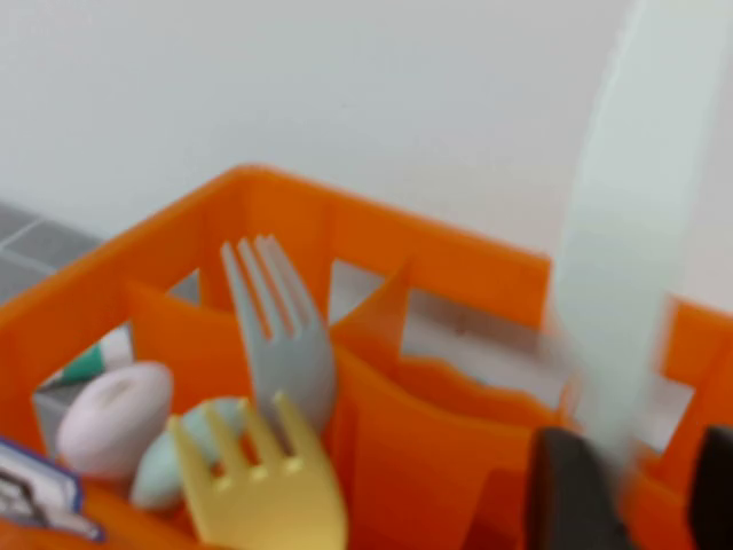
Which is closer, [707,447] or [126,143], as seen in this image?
[707,447]

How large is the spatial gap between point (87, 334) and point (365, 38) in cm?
18.0

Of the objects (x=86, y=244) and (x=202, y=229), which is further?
(x=86, y=244)

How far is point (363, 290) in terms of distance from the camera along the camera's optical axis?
0.378 m

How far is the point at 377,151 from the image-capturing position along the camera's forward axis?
342mm

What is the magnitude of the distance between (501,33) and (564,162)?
6.1 cm

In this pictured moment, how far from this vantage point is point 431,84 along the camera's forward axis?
31.2cm

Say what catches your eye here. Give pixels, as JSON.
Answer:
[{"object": "grey-white fork", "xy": [280, 343]}]

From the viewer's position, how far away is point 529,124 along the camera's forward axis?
0.304 m

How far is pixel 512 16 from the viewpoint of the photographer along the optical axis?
28.3cm

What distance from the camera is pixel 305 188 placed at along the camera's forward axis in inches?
10.36

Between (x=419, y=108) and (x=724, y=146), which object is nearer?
(x=724, y=146)

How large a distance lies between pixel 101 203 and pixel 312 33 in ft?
0.638

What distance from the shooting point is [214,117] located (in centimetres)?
37.0

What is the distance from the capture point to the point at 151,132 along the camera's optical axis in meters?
0.393

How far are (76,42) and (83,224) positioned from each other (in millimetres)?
103

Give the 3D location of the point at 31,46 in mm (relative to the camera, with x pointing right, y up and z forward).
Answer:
(-186, 137, 393)

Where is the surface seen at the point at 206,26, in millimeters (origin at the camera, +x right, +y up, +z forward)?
(-77, 129, 342)
